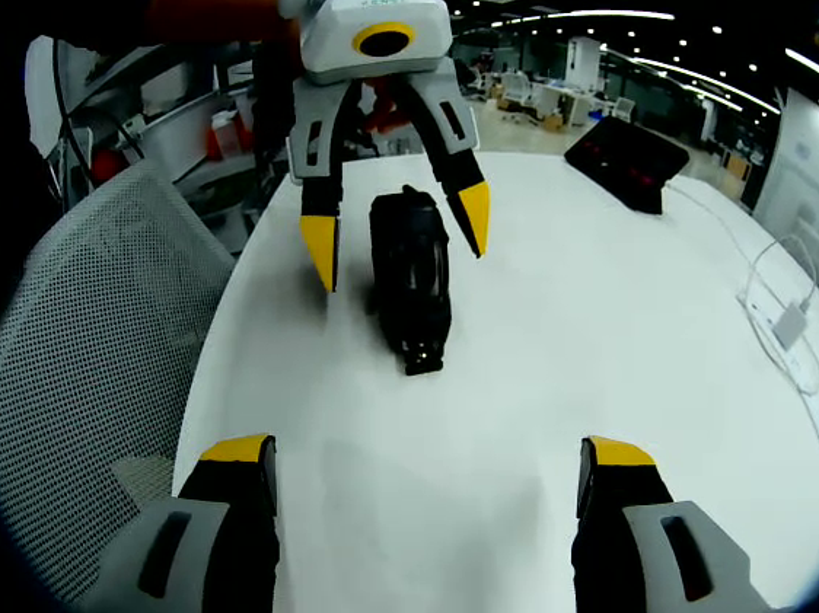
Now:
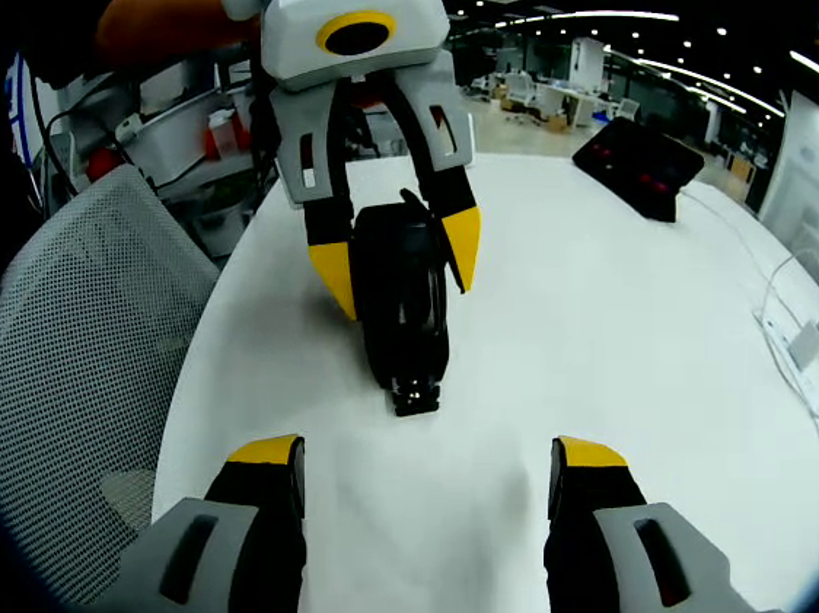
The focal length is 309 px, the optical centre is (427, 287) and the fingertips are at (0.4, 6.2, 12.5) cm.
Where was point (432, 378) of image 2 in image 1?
[436, 342]
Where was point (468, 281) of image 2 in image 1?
[483, 245]
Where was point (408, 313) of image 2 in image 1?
[418, 280]
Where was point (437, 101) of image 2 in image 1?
[446, 98]
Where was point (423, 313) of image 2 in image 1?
[430, 281]
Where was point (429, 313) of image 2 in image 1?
[434, 281]
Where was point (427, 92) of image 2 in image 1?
[436, 91]
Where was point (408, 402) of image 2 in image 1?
[417, 361]
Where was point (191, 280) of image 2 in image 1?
[207, 271]
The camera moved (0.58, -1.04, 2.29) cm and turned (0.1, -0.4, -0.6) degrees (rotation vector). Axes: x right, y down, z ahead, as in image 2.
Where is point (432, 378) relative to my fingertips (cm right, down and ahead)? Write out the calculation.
In image 1: (436, 342)
Lens distortion: too large to triangulate
Depth ≈ 15.9 cm
Right of the camera = (x − centre x) × depth ÷ focal length = (432 − 427) × 15.9 ÷ 309 = 0.3 cm
Down from the camera = (y − centre y) × depth ÷ focal length = (378 − 287) × 15.9 ÷ 309 = 4.7 cm
From the fingertips = (right, down, depth) − fingertips = (0.3, 4.7, 15.9) − (0.4, 6.2, 12.5) = (-0.1, -1.5, 3.4) cm
Between the fingers? no
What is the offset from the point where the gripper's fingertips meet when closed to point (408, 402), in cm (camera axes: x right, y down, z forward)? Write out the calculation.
In image 1: (417, 361)
Lens distortion: too large to triangulate
Depth ≈ 15.8 cm
Right of the camera ≈ -1.0 cm
Down from the camera ≈ 6.2 cm
From the fingertips = (right, down, depth) − fingertips = (-1.0, 6.2, 15.8) − (0.4, 6.2, 12.5) = (-1.4, 0.0, 3.3) cm
Between the fingers? no
